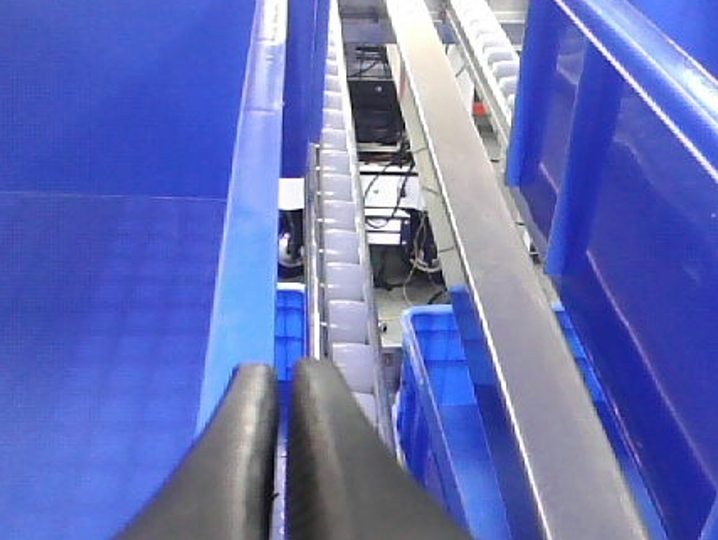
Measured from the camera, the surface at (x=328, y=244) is 54.3 centimeters away.
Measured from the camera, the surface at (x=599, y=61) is 38.0 centimeters away.
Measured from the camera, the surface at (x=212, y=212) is 50.4 centimeters away.
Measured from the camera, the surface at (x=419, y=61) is 67.0 centimeters away.
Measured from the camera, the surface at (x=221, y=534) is 7.5 centimeters away.
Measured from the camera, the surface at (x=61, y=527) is 31.8 centimeters away.
